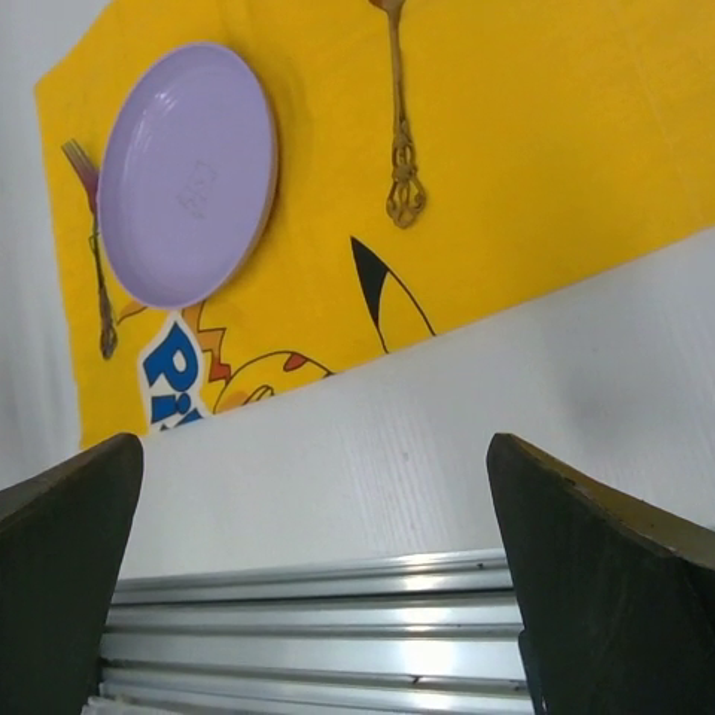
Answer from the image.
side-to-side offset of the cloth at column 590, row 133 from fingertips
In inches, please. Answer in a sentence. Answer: To line the gripper up with the cloth at column 590, row 133, it needs to move 5.4 in right.
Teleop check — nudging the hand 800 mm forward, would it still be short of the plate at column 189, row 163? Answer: No
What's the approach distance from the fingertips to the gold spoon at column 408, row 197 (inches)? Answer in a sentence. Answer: Depth-wise, along the approach, the gold spoon at column 408, row 197 lies in front of the fingers by 8.7 in.
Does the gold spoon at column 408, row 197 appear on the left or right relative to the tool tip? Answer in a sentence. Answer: Measured against the claw, the gold spoon at column 408, row 197 lies right.
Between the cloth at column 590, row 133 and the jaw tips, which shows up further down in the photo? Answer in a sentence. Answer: The jaw tips are further down in the photo.
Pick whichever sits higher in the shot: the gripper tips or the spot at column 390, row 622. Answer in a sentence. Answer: In the shot, the gripper tips appear higher than the spot at column 390, row 622.
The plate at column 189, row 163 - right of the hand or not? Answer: No
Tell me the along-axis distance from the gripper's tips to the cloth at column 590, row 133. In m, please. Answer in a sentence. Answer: The cloth at column 590, row 133 lies ahead of the gripper tips, along the gripper axis, by 0.193 m.
